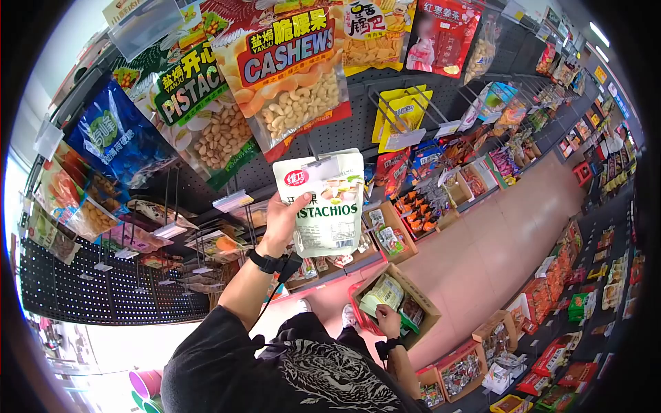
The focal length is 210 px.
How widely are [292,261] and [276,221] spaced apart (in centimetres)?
9.4

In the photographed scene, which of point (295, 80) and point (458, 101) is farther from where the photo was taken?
point (458, 101)

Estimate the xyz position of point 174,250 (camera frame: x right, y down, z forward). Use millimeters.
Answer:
(-690, 216, 750)

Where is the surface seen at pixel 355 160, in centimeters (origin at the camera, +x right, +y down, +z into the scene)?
(4.7, -7.1, 35.2)

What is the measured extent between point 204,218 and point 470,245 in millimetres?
1964

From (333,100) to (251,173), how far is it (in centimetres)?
38.6

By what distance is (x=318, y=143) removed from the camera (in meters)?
0.61

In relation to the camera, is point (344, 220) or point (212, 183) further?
point (344, 220)

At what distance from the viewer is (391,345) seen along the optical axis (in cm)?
50.2

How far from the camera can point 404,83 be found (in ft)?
1.48

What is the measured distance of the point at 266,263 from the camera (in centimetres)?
37.8

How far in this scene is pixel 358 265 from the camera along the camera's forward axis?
1.27 metres

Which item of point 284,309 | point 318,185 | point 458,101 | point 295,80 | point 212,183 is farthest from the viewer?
point 284,309

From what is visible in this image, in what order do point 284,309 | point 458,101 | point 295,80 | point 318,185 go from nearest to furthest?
point 295,80 → point 318,185 → point 458,101 → point 284,309

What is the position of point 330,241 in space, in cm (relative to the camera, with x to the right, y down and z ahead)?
(0.4, 8.0, 43.3)

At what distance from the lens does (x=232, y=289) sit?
14.43 inches

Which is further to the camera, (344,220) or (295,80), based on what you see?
(344,220)

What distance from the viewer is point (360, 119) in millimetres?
583

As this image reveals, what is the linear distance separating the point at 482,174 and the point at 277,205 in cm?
183.0

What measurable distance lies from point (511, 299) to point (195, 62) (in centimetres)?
245.6

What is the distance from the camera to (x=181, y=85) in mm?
174

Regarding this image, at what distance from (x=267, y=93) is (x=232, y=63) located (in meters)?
0.07

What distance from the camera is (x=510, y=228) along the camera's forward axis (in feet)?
5.06
